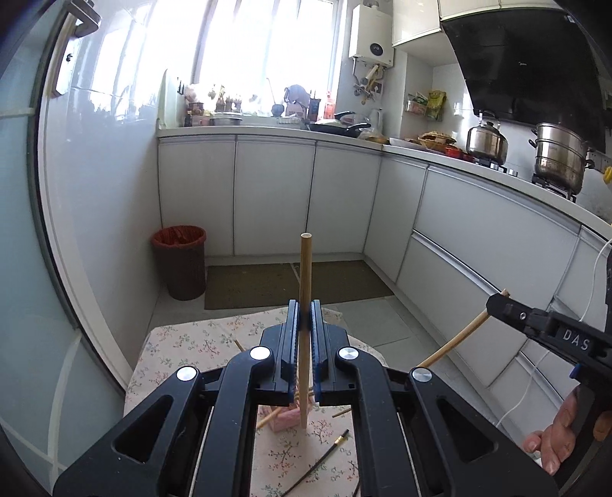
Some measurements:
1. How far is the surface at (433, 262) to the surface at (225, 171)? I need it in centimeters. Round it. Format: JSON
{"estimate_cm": 105}
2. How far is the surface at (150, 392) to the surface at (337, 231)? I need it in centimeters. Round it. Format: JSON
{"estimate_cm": 124}
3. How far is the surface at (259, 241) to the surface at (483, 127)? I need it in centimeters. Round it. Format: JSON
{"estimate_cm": 132}
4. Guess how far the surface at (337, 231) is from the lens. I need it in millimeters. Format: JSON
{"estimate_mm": 1401}
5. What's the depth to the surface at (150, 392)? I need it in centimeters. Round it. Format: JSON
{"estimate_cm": 35}
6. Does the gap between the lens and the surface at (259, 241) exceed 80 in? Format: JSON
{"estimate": false}
